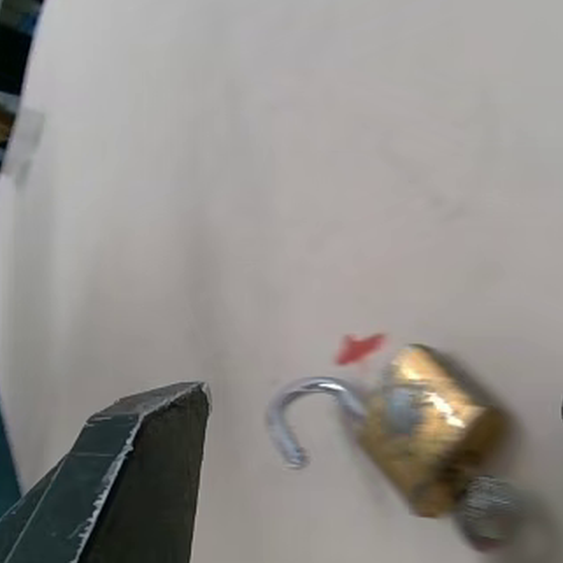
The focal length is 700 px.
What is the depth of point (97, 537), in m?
0.062
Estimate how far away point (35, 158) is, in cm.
47.8
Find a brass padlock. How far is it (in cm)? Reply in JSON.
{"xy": [428, 428], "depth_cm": 11.7}
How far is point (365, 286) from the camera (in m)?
0.149
